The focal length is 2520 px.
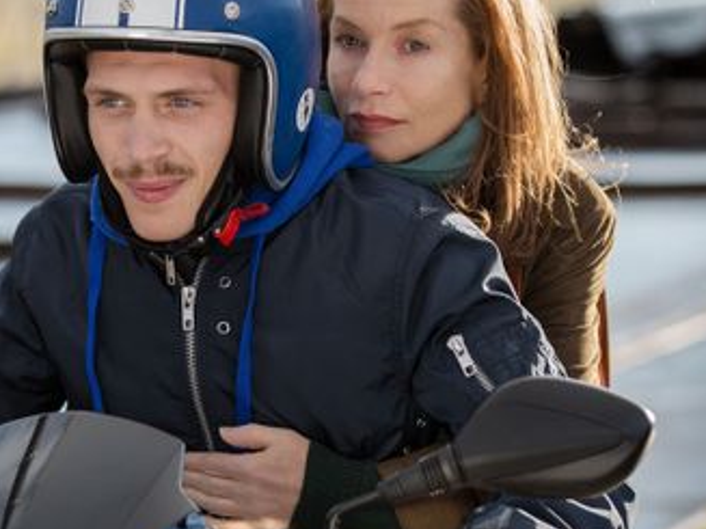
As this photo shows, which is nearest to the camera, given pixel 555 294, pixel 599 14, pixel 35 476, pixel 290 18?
pixel 35 476

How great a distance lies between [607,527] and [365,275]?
1.44ft

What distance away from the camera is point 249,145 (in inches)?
121

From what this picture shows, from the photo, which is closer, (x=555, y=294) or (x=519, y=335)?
(x=519, y=335)

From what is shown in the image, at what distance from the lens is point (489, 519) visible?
9.64ft

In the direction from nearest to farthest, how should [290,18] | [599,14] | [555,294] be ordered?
[290,18] < [555,294] < [599,14]

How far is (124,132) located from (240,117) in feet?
0.47

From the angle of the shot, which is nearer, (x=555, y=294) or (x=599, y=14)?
(x=555, y=294)

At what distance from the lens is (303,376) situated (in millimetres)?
3199

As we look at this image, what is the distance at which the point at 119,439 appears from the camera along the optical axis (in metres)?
2.57

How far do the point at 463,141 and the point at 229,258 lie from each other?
676mm

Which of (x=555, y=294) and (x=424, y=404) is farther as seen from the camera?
(x=555, y=294)

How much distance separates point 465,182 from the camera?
147 inches

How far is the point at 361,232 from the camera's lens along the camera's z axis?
321 centimetres

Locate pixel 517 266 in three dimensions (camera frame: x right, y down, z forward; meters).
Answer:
(0.24, 0.00, 3.73)

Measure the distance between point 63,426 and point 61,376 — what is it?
2.59 feet

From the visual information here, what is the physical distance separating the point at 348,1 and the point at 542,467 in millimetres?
1425

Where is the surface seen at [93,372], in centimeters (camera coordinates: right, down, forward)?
(-33, 14, 324)

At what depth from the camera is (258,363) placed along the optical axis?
319cm

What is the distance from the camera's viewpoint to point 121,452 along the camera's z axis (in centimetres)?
255

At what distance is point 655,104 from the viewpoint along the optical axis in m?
23.5

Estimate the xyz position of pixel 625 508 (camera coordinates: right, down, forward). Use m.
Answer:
(0.33, 0.30, 3.11)

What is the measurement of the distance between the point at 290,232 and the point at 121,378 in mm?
290
